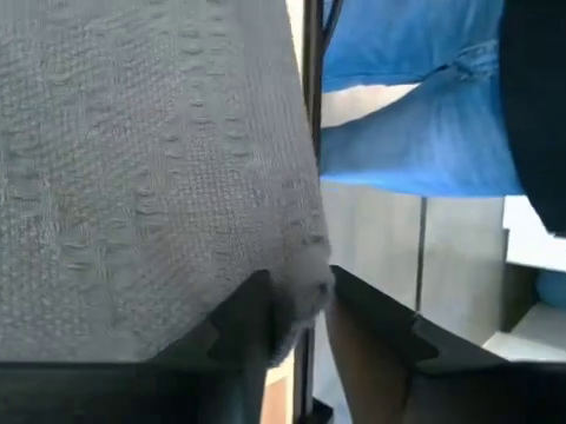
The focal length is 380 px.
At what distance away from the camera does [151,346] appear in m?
0.109

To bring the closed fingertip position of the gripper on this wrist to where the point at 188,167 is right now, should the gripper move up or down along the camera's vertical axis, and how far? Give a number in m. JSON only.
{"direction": "up", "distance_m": 0.034}

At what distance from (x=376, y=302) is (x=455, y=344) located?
0.019 metres

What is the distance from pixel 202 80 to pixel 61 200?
2.31 inches

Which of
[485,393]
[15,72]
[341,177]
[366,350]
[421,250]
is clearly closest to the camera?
[485,393]

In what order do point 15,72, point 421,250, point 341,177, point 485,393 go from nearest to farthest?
1. point 485,393
2. point 15,72
3. point 341,177
4. point 421,250

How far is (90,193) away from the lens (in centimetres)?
11.0

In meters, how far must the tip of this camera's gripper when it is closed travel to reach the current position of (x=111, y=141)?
0.071

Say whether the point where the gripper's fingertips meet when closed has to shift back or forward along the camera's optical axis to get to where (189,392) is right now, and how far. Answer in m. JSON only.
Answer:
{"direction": "back", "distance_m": 0.076}

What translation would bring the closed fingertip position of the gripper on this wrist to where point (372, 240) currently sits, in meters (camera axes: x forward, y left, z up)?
(1.720, -0.415, -0.117)

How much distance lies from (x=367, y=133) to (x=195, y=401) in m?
0.754

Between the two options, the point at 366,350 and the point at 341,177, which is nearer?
the point at 366,350

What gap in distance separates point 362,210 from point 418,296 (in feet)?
2.683

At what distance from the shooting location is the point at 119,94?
118 mm

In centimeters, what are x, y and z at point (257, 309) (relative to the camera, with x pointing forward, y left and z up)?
(7.5, 0.5, -1.9)

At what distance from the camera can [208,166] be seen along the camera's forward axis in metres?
0.123

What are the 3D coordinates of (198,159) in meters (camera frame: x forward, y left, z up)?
(0.122, 0.027, 0.017)

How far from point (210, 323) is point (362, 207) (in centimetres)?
172.0

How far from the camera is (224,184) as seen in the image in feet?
0.403

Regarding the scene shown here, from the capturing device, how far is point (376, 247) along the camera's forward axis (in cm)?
186.1

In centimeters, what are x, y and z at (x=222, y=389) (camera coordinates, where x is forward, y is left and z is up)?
(3.9, 0.6, -1.8)

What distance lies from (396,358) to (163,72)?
0.110 m

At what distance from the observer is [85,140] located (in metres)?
0.112

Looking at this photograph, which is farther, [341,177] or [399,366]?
[341,177]

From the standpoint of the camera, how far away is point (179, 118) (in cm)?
12.3

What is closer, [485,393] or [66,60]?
[485,393]

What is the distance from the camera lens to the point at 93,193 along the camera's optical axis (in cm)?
11.0
